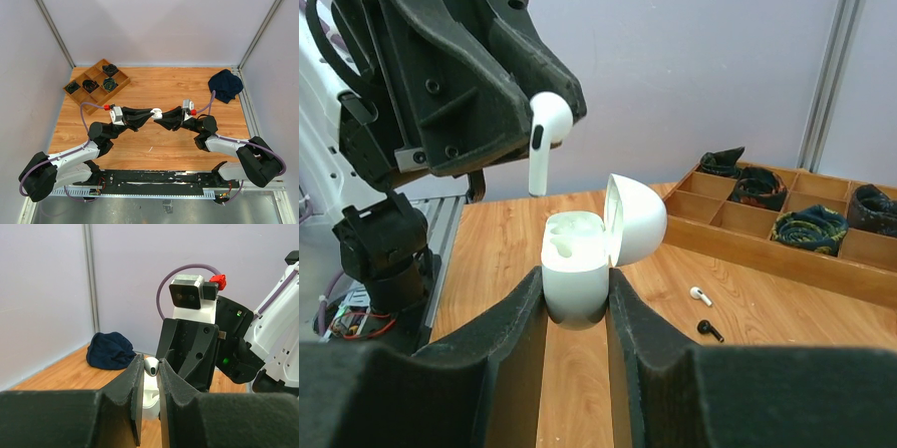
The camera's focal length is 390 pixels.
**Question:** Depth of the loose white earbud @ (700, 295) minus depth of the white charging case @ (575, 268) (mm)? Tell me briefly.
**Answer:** 383 mm more distance.

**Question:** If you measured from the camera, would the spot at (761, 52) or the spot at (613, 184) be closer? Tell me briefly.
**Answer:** The spot at (613, 184) is closest.

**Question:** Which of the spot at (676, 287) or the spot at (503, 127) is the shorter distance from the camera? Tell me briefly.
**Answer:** That's the spot at (503, 127).

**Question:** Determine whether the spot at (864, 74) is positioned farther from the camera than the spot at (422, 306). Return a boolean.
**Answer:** true

